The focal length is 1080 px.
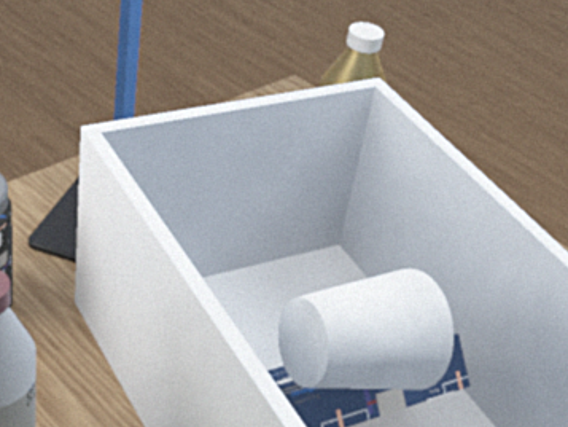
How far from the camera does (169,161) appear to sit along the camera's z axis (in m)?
0.82

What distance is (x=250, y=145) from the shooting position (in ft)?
2.81

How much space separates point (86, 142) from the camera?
2.533 ft

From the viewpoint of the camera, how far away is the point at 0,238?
2.602ft

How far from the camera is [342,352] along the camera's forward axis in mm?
650

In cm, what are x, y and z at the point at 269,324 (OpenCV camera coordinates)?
(-1.2, 9.1, 88.6)

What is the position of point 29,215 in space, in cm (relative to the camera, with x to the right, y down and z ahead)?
(-22.7, 0.2, 95.6)

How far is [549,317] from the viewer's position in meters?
0.75

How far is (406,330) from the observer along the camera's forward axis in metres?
0.67

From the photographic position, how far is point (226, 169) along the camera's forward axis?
0.86 m

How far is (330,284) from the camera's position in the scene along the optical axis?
3.077ft
